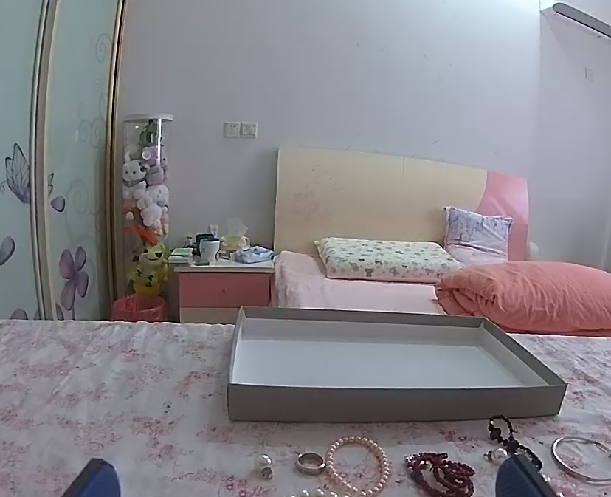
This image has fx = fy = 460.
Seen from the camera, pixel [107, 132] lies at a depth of 217 cm.
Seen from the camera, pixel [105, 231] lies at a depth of 223 cm.
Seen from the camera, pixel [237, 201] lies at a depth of 241 cm.
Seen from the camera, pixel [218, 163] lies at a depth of 236 cm.
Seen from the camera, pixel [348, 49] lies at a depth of 234 cm.
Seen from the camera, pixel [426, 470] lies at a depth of 30 cm.
